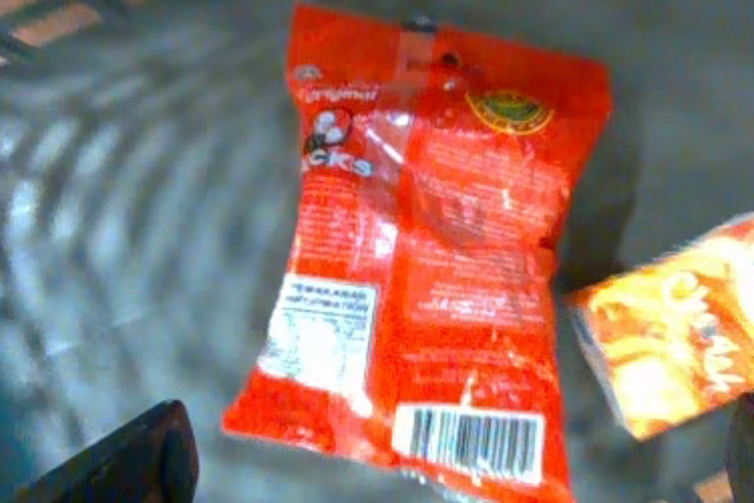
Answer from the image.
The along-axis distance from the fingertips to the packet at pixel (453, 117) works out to 0.13m.
